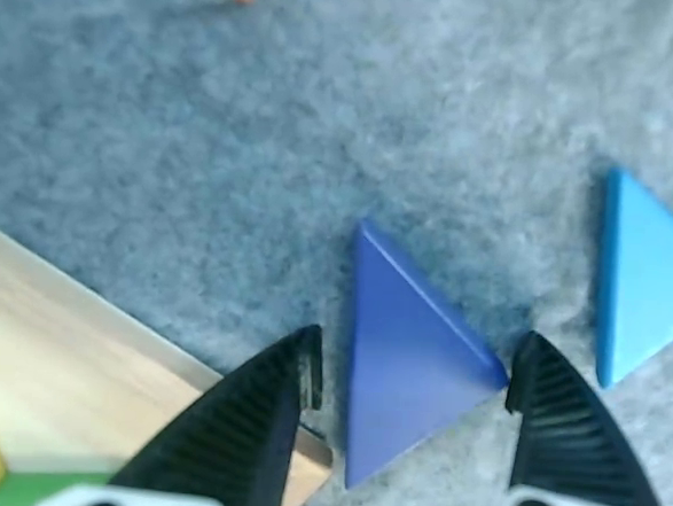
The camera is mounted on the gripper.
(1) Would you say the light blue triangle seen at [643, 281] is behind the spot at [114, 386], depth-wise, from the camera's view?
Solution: No
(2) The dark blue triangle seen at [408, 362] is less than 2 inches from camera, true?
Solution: No
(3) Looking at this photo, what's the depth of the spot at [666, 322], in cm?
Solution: Roughly 10.3 centimeters.
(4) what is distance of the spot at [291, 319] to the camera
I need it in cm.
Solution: Roughly 11.8 centimeters from the viewpoint.
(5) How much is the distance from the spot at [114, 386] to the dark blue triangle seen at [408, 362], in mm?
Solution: About 69 millimeters.
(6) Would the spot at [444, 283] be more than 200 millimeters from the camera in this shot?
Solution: No
